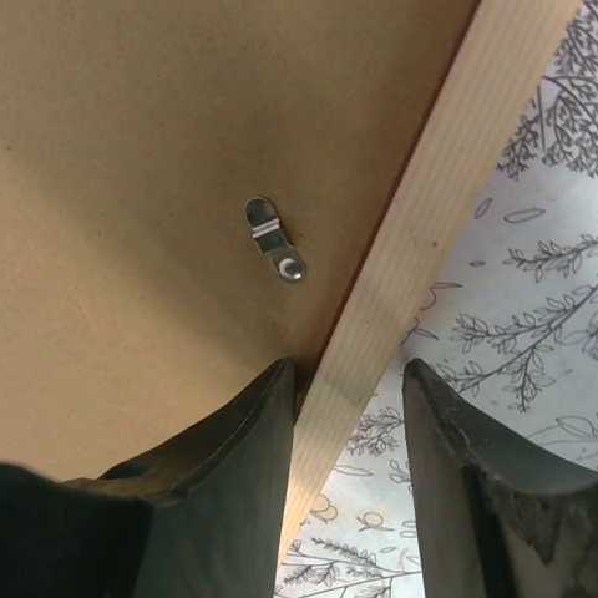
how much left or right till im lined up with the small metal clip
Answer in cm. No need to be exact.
2 to the left
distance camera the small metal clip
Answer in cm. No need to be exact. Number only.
14
